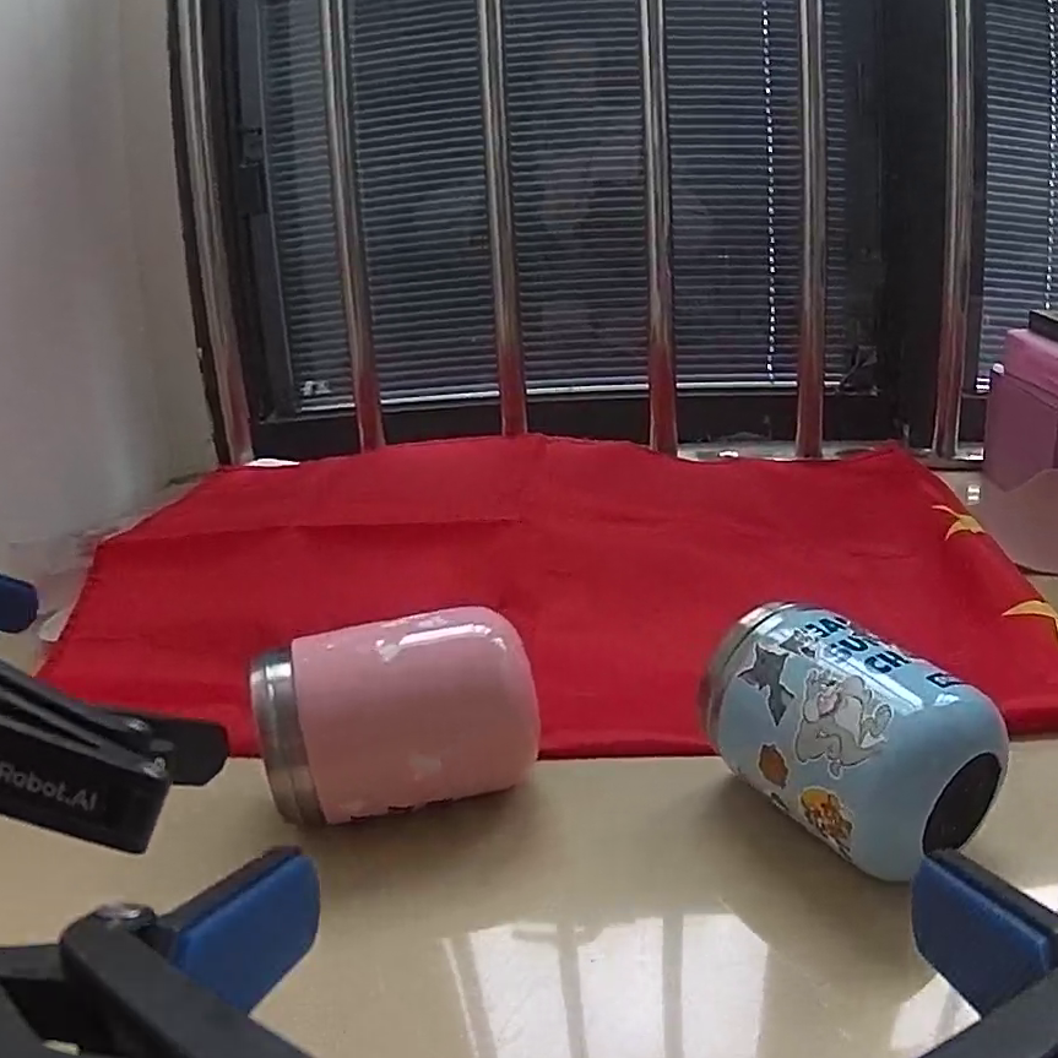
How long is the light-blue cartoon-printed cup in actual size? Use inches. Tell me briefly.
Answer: 5.0 inches end to end.
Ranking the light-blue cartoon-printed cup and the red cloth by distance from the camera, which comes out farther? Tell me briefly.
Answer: The more distant is the red cloth.
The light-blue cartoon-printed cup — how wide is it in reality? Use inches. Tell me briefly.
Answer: It measures about 2.9 inches.
